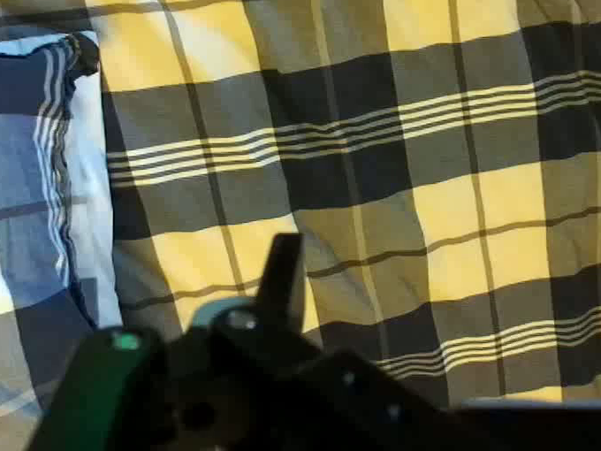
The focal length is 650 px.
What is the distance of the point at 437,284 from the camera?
30.85 inches

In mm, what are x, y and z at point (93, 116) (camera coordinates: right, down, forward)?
(-197, -105, 634)

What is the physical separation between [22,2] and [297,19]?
0.254 meters

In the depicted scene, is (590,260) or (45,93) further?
(590,260)

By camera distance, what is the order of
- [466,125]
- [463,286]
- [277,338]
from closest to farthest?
1. [277,338]
2. [466,125]
3. [463,286]

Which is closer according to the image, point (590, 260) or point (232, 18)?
point (232, 18)

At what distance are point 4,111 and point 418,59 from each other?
40.3 cm

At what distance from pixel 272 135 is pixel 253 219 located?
0.096 m

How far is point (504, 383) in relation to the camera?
85.3 centimetres

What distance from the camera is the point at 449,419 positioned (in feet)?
0.279

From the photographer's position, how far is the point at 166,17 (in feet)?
2.060

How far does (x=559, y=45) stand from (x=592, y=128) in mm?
110

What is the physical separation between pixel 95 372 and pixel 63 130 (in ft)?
1.690

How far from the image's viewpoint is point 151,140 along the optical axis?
2.207ft

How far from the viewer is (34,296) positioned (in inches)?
20.81

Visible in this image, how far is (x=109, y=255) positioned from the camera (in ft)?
2.214

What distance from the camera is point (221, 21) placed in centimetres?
63.8

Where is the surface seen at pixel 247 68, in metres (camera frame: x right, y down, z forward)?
(-0.054, -0.160, 0.660)

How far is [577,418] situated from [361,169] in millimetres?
634

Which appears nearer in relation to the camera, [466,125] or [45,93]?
[45,93]

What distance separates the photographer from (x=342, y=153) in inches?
27.93

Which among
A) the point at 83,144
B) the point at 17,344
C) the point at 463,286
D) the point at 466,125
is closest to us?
the point at 17,344

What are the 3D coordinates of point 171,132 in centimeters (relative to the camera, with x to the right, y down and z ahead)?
(-13.0, -9.6, 67.2)
